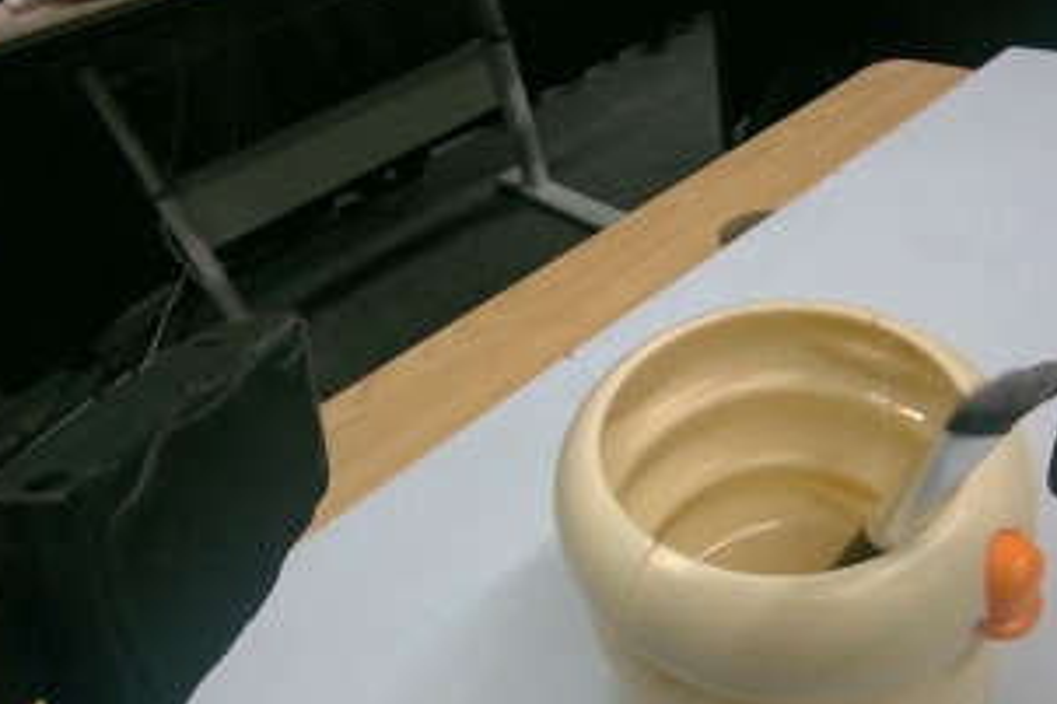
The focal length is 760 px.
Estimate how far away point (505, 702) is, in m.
0.232
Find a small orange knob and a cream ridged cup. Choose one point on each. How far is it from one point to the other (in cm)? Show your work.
Small orange knob: at (1016, 558), depth ≈ 13.7 cm
Cream ridged cup: at (799, 670), depth ≈ 13.8 cm
Gap across the image ≈ 4.4 cm
Depth gap = 13.8 - 13.7 = 0.1 cm
Straight-line distance = √(gap across the image² + depth gap²) = √(4.4² + 0.1²) = 4.4 cm
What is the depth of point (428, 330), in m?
1.546
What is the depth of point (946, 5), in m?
1.028
